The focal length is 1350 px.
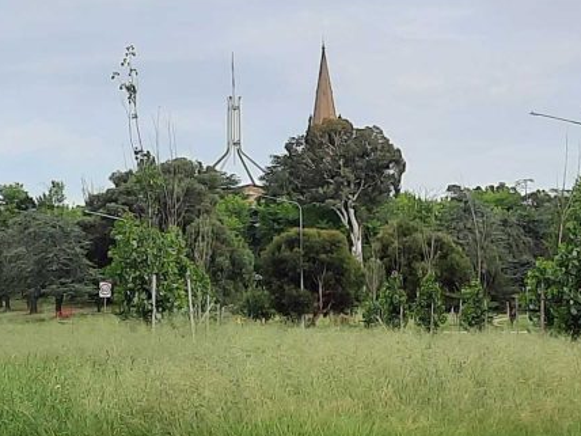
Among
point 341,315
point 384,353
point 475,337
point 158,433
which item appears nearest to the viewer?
point 158,433

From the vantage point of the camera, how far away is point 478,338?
1973 cm

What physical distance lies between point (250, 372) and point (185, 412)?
5.61ft

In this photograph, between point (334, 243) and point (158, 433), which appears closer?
point (158, 433)

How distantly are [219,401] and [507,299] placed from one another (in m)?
54.2

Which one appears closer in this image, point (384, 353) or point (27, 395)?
point (27, 395)

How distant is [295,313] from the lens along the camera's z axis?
57.4 metres

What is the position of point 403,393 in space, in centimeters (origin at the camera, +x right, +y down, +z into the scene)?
(104, 159, 1235)

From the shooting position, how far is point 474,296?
135ft

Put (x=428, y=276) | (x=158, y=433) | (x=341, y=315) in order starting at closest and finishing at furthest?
(x=158, y=433) < (x=428, y=276) < (x=341, y=315)

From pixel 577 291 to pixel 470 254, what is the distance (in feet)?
85.9

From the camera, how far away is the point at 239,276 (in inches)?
2805

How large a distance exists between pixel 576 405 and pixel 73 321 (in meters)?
25.6

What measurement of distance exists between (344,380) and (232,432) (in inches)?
77.7

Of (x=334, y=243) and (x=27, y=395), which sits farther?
(x=334, y=243)

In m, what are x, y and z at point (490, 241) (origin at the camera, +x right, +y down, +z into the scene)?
(9.52, 1.10, 64.00)

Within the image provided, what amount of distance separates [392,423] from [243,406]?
132 cm

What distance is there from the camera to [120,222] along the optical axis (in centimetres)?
4641

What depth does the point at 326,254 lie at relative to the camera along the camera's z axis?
58279 mm

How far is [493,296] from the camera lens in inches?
2231

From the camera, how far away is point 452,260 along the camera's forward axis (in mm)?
55038

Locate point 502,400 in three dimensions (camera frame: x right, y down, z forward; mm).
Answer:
(1868, 1597, 11875)

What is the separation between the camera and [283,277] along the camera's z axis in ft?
192
